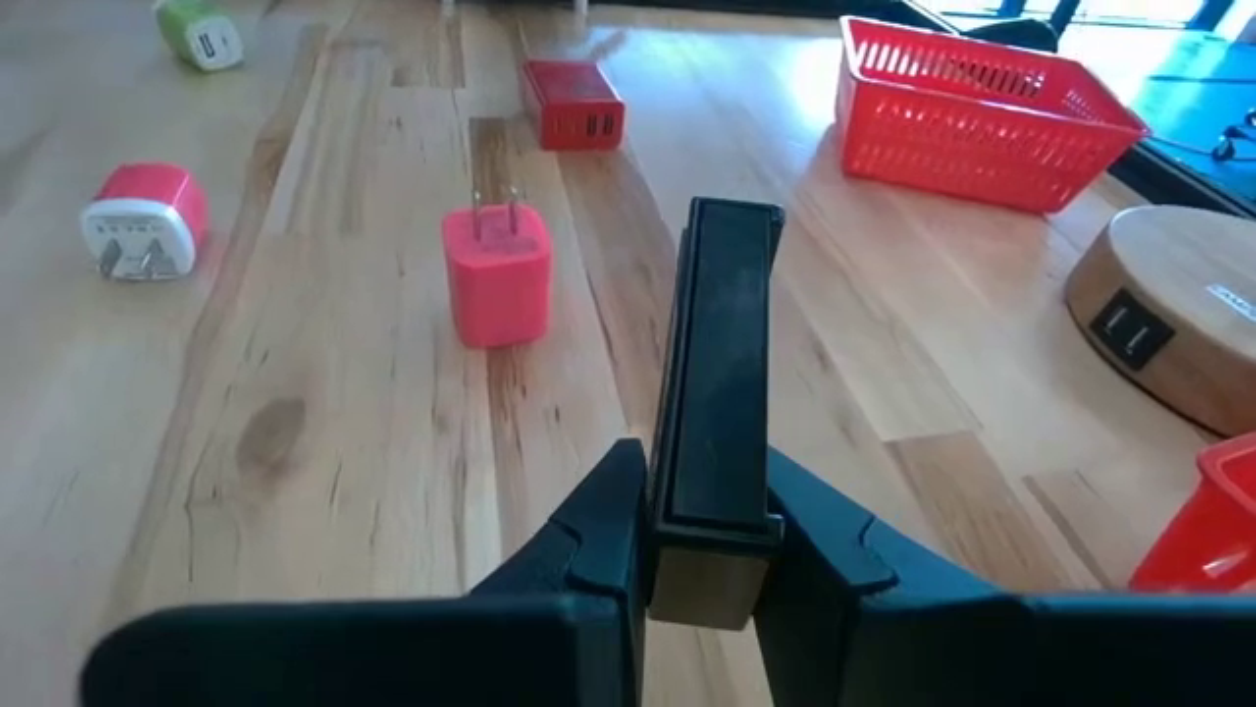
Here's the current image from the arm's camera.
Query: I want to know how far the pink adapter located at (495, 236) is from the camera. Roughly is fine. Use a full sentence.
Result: In camera coordinates, the pink adapter located at (495, 236) has a depth of 8 inches.
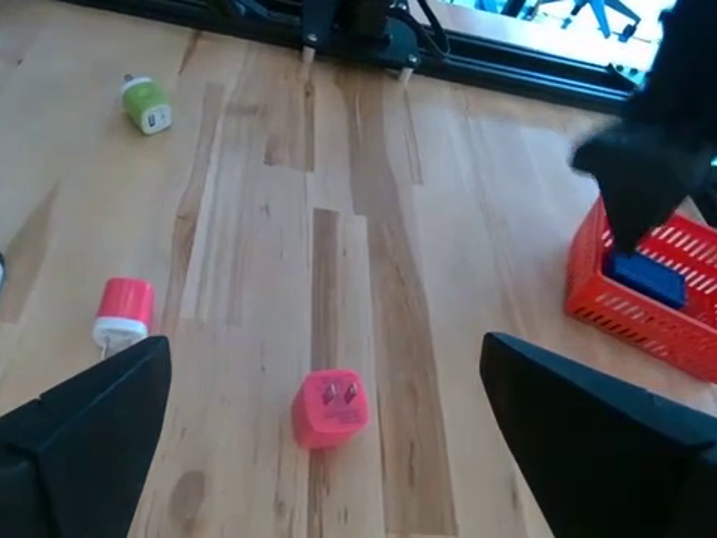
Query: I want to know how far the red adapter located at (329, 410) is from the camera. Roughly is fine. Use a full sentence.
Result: In camera coordinates, the red adapter located at (329, 410) has a depth of 10 inches.
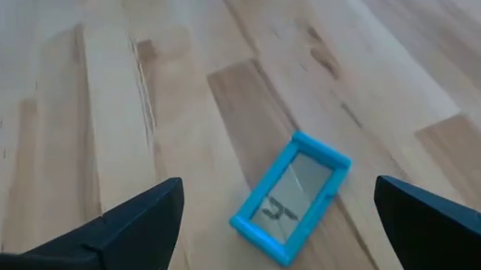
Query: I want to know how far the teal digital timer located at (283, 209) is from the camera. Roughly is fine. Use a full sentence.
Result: In camera coordinates, the teal digital timer located at (283, 209) has a depth of 6 inches.
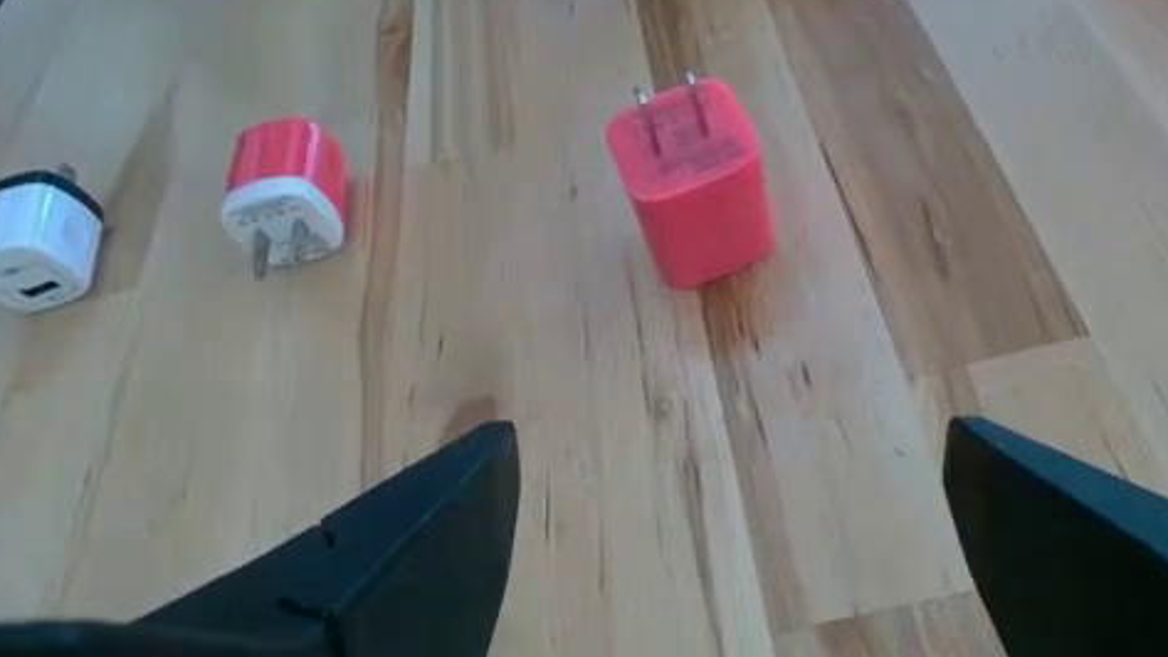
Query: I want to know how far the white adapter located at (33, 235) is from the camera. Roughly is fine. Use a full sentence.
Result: In camera coordinates, the white adapter located at (33, 235) has a depth of 10 inches.
